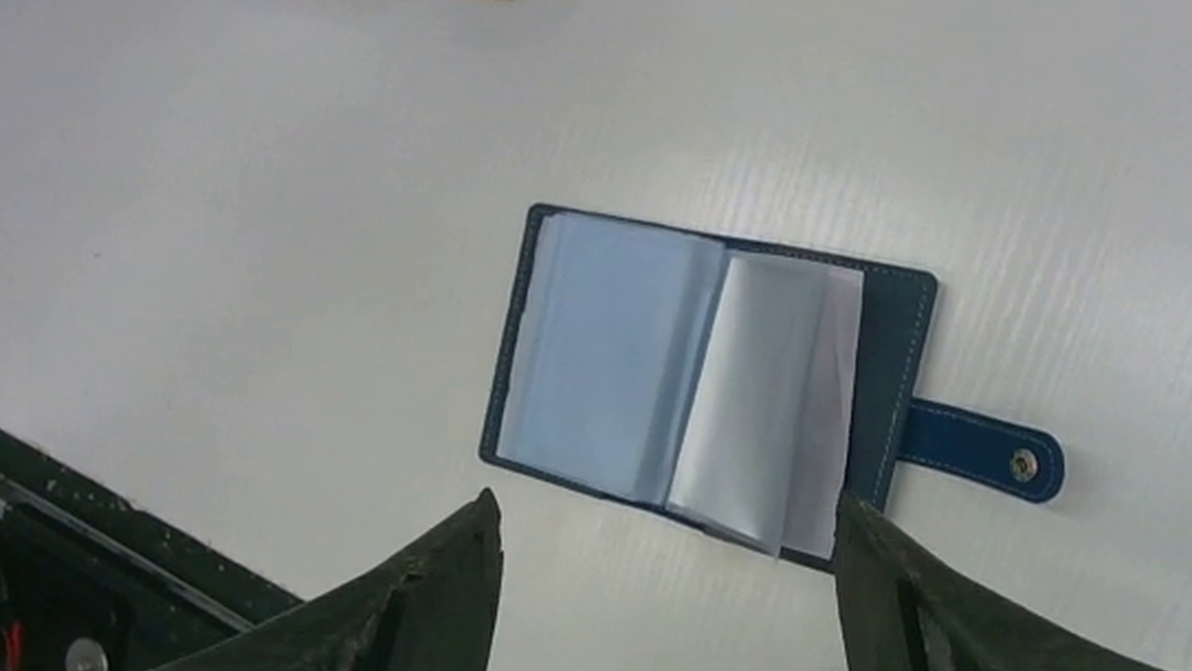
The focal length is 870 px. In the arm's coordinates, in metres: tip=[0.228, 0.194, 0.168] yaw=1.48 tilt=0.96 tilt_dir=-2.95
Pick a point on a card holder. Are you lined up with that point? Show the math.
Card holder: at (707, 381)
Where the gripper would land if lowered straight down: (842, 481)
Offset right in the picture ≈ -0.047 m
Offset up in the picture ≈ 0.034 m
Picture right, in the arm's axes = (cos(yaw), sin(yaw)) = (cos(1.48), sin(1.48)) = (0.091, 0.996)
Picture up, in the arm's axes = (-sin(yaw), cos(yaw)) = (-0.996, 0.091)
Move = offset right · picture right + offset up · picture up = -0.047 · (0.091, 0.996) + 0.034 · (-0.996, 0.091) = (-0.038, -0.044) m
Target = tip + move = (0.228, 0.194) + (-0.038, -0.044) = (0.190, 0.150) m
Length of the move = √((-0.038)² + (-0.044)²) = 0.058 m
Lined up (within 0.02 m)? 0.058 ≥ 0.02, so no
